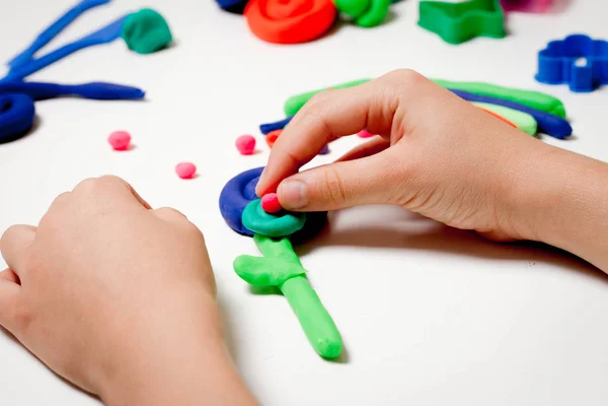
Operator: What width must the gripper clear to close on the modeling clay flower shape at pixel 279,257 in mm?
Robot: The width across the modeling clay flower shape at pixel 279,257 works out to 46 millimeters.
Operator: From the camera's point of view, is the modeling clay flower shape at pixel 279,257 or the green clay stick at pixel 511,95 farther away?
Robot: Between the green clay stick at pixel 511,95 and the modeling clay flower shape at pixel 279,257, the greater distance from the camera belongs to the green clay stick.
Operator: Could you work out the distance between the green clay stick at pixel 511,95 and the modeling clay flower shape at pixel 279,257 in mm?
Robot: The straight-line distance between the green clay stick at pixel 511,95 and the modeling clay flower shape at pixel 279,257 is 182 millimeters.
